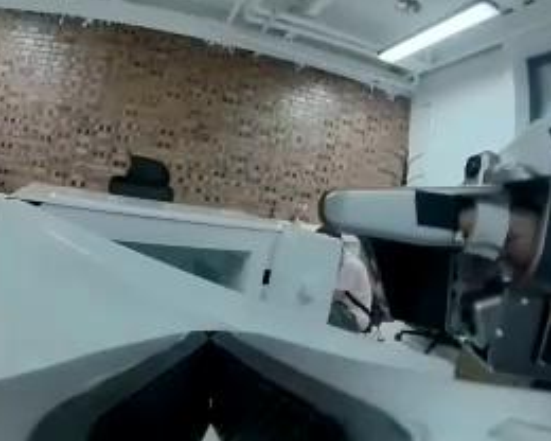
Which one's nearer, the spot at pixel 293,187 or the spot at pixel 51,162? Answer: spot at pixel 51,162
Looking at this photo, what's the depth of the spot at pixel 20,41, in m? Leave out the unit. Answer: 2.14
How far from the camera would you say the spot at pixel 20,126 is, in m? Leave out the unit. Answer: 2.26
